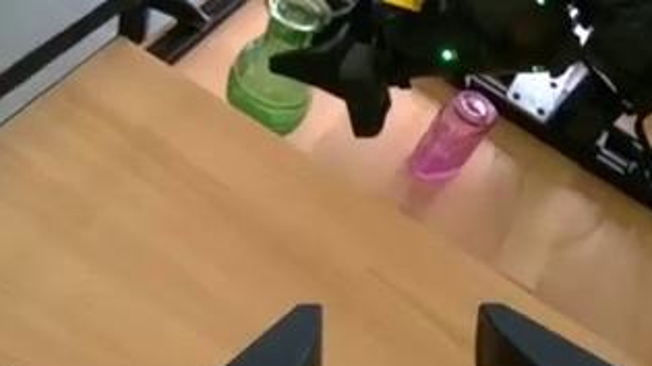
estimated depth of the spot at pixel (619, 278):
63.5 centimetres.
farther item, the spot at pixel (530, 89) vs the spot at pixel (195, 362):
The spot at pixel (530, 89).
the spot at pixel (121, 127) depth value:
37.3 centimetres.
the spot at pixel (38, 125) z-depth:
35.6 centimetres.
the spot at pixel (40, 94) depth estimate:
36.8 centimetres.
depth reading for the spot at pixel (415, 348):
34.8 centimetres.
spatial distance the spot at pixel (40, 94) to the spot at pixel (38, 125):
2.2 centimetres.
the spot at pixel (121, 127) distance from the spot at pixel (415, 348):
20.0 centimetres.
